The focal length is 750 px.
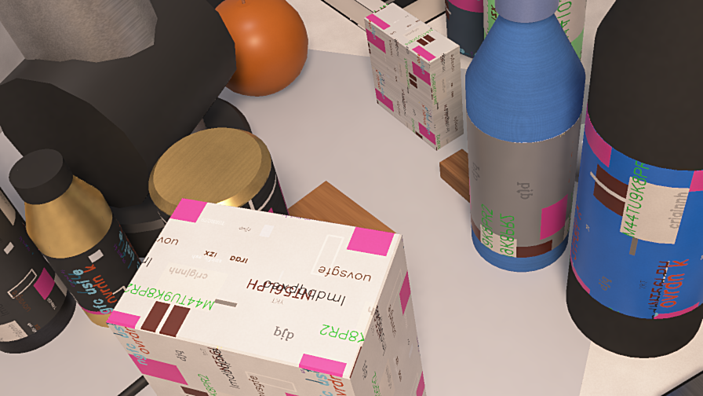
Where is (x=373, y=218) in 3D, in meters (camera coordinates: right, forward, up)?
(0.014, 0.480, -0.013)

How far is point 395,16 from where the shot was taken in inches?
20.79

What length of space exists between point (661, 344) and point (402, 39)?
0.824 feet

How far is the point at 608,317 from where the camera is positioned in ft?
1.32

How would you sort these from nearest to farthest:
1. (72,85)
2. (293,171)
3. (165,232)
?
(165,232), (72,85), (293,171)

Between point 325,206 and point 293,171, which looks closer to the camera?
point 325,206

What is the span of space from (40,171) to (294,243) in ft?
0.61

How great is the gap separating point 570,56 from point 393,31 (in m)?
0.17

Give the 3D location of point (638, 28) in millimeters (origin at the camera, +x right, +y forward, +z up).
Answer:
(109, 285, 64)

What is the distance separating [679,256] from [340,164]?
0.27 m

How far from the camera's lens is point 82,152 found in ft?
1.51

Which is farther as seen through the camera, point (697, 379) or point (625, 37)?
point (697, 379)

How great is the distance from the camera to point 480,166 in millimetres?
416

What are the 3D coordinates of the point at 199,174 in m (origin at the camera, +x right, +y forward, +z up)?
(-0.079, 0.388, 0.012)

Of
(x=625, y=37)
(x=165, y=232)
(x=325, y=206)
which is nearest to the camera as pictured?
(x=625, y=37)

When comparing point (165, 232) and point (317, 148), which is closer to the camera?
point (165, 232)

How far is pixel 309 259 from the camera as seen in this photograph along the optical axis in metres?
0.29

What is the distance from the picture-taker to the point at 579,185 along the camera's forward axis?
0.37 meters

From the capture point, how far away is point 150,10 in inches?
17.91

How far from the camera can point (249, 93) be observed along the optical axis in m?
0.59

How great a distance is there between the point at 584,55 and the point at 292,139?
241 mm

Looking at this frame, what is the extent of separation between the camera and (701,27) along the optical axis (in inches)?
10.62

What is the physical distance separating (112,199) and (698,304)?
0.35m
